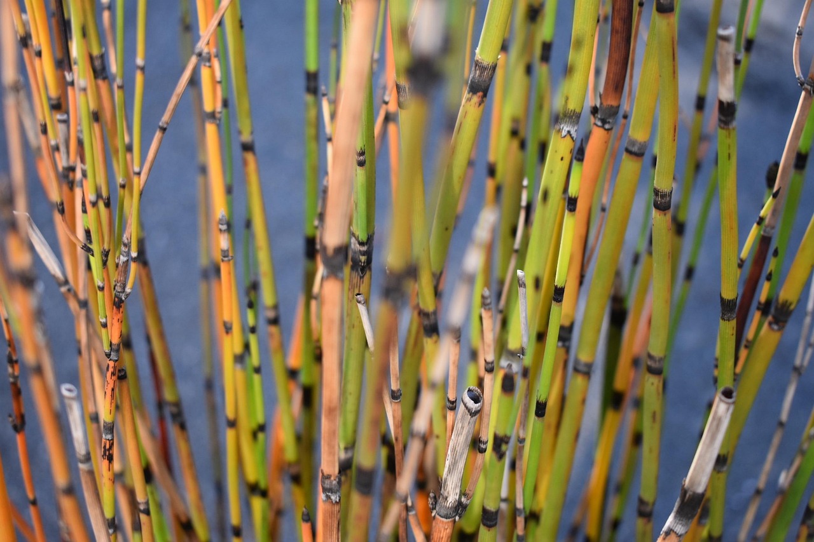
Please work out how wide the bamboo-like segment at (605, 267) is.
~0.007 meters

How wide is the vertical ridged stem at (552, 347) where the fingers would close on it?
~0.004 meters

